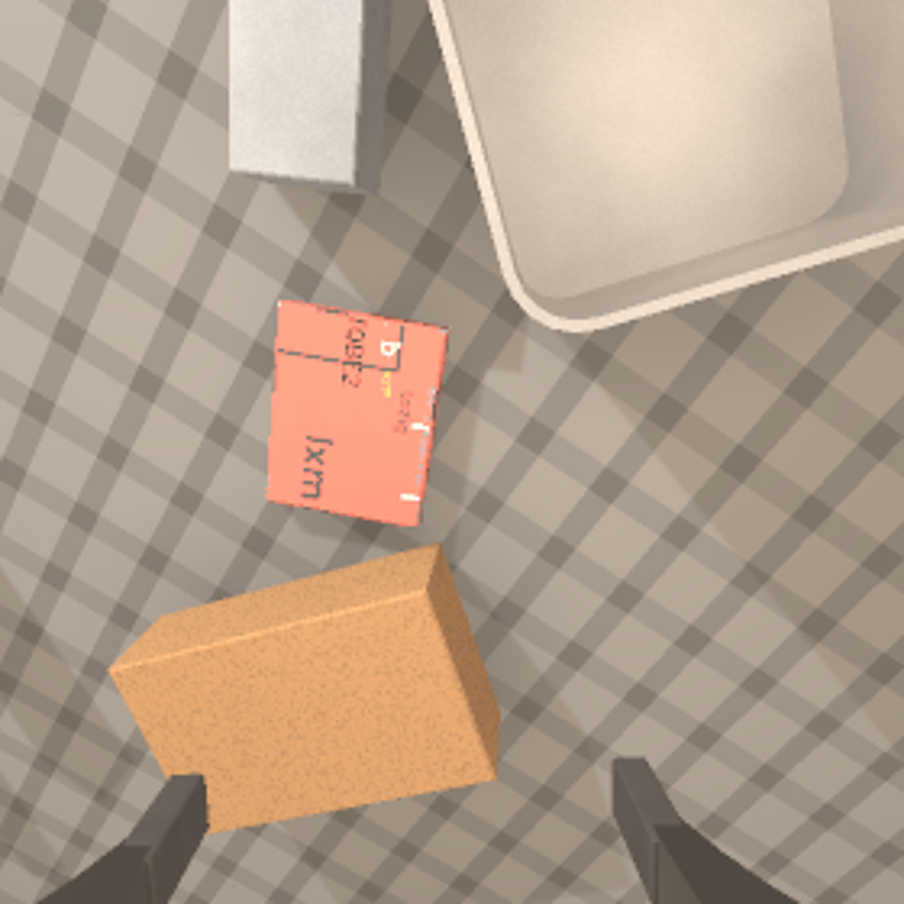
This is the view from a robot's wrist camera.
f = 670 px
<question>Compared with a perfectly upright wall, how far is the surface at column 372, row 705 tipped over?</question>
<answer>90°</answer>
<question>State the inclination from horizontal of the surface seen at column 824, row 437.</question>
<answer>0°</answer>
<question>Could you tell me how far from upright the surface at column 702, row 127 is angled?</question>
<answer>90°</answer>
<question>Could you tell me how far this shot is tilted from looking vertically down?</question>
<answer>17°</answer>
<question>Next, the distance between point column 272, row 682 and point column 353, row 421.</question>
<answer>7 cm</answer>
